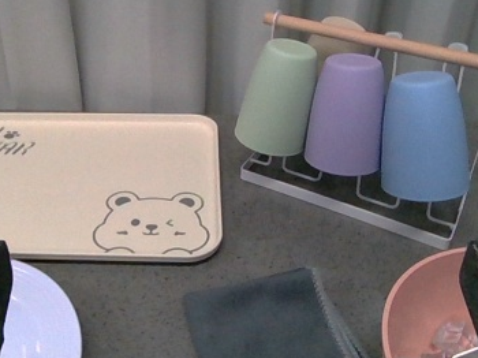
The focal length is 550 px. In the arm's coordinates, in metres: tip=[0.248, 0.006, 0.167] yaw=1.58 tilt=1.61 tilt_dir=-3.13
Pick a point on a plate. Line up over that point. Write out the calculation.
Plate: at (40, 354)
Going straight down, the gripper lands: below the image
Offset right in the image ≈ -0.120 m
Offset up in the image ≈ 0.203 m
Image right, in the arm's axes = (cos(yaw), sin(yaw)) = (cos(1.58), sin(1.58)) = (-0.009, 1.000)
Image up, in the arm's axes = (-sin(yaw), cos(yaw)) = (-1.000, -0.009)
Move = offset right × image right + offset up × image up = -0.120 × (-0.009, 1.000) + 0.203 × (-1.000, -0.009) = (-0.202, -0.122) m
New position = tip + move = (0.248, 0.006) + (-0.202, -0.122) = (0.046, -0.116) m
Distance to move = √((-0.202)² + (-0.122)²) = 0.236 m
Already lined up (within 0.02 m)? 0.236 ≥ 0.02, so no
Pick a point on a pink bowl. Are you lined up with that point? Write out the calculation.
Pink bowl: at (426, 297)
Going straight down, the gripper lands: below the image
Offset right in the image ≈ 0.163 m
Offset up in the image ≈ 0.213 m
Image right, in the arm's axes = (cos(yaw), sin(yaw)) = (cos(1.58), sin(1.58)) = (-0.009, 1.000)
Image up, in the arm's axes = (-sin(yaw), cos(yaw)) = (-1.000, -0.009)
Move = offset right × image right + offset up × image up = 0.163 × (-0.009, 1.000) + 0.213 × (-1.000, -0.009) = (-0.214, 0.161) m
New position = tip + move = (0.248, 0.006) + (-0.214, 0.161) = (0.034, 0.167) m
Distance to move = √((-0.214)² + 0.161²) = 0.268 m
Lined up (within 0.02 m)? 0.268 ≥ 0.02, so no
